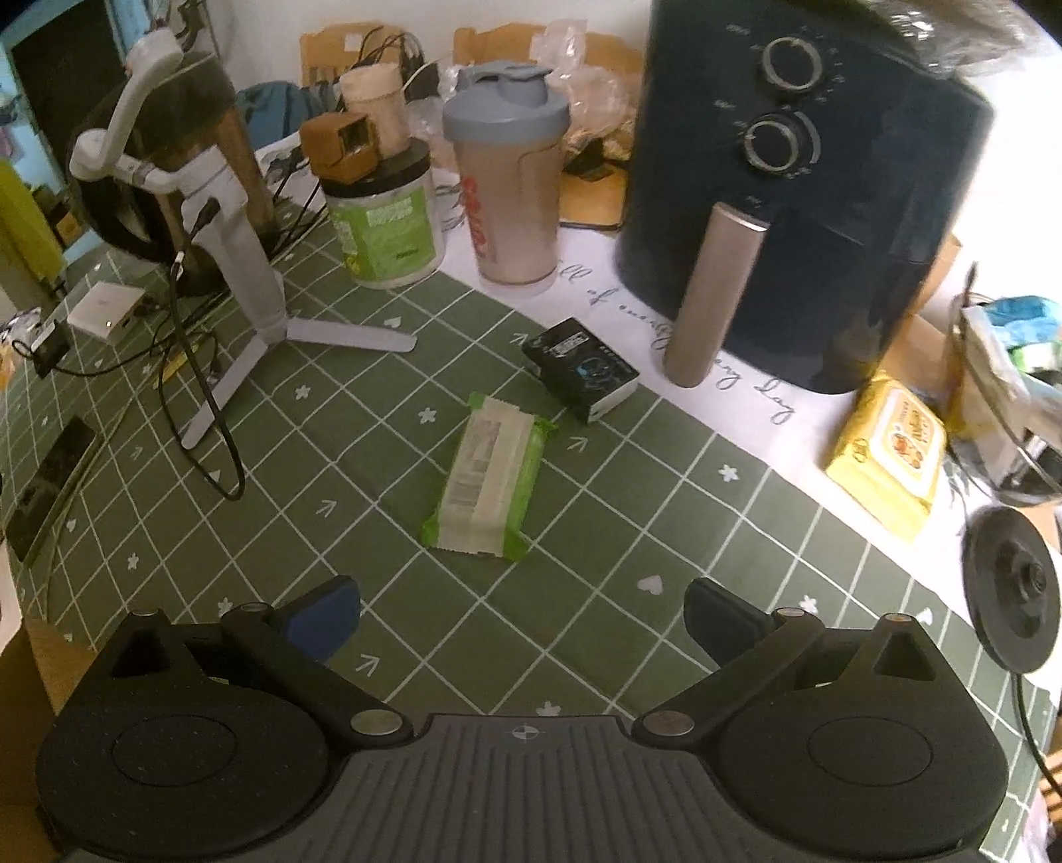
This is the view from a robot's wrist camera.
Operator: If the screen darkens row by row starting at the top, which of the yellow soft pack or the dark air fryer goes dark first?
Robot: the dark air fryer
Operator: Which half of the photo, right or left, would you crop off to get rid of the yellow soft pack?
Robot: right
